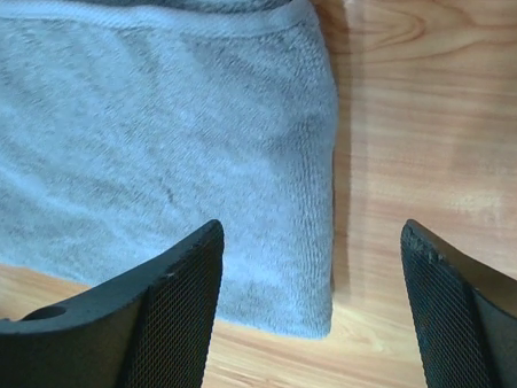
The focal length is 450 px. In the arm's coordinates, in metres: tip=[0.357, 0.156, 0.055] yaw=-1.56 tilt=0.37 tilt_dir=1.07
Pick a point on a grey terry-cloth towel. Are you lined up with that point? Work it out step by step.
Grey terry-cloth towel: at (146, 91)
Going straight down, the gripper lands at: (346, 159)
Error right in the picture ~ -0.075 m
Error up in the picture ~ 0.027 m
Picture right, in the arm's axes = (cos(yaw), sin(yaw)) = (cos(-1.56), sin(-1.56)) = (0.011, -1.000)
Picture up, in the arm's axes = (-sin(yaw), cos(yaw)) = (1.000, 0.011)
Move = error right * picture right + error up * picture up = -0.075 * (0.011, -1.000) + 0.027 * (1.000, 0.011) = (0.026, 0.075) m
Target = tip + move = (0.357, 0.156) + (0.026, 0.075) = (0.383, 0.231) m
Length of the move = sqrt(0.026**2 + 0.075**2) = 0.079 m
Lined up (within 0.02 m)? 0.079 >= 0.02, so no
